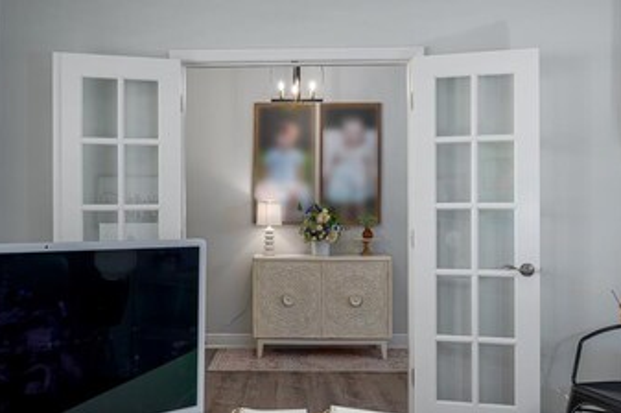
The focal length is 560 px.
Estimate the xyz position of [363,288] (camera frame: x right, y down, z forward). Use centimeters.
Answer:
(43, 68, 466)

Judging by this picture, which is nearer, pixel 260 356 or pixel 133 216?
pixel 133 216

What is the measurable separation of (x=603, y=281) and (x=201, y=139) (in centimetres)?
343

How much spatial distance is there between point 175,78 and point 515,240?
79.1 inches

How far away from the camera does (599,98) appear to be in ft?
10.4

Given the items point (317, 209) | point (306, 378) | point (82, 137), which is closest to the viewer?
point (82, 137)

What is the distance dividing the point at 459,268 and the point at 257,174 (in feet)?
8.26

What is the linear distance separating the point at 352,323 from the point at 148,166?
7.67 ft

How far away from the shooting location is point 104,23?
3125 millimetres

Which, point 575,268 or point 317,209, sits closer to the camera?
point 575,268

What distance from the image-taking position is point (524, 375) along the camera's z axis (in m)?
2.97

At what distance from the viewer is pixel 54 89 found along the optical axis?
9.53 feet

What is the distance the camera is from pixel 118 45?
10.2 ft

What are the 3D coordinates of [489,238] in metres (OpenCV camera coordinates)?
(0.95, 0.17, 3.07)

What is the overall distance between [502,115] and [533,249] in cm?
72

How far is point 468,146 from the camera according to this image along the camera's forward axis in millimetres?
3060

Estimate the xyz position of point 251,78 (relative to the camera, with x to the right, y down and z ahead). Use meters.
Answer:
(-0.55, -1.18, 5.16)

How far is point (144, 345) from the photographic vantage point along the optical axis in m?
1.01

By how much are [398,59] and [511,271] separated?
130cm

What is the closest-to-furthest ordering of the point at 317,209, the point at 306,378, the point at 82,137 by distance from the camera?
the point at 82,137
the point at 306,378
the point at 317,209

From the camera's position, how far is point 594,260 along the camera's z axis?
10.4 feet

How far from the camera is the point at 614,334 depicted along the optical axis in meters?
3.16
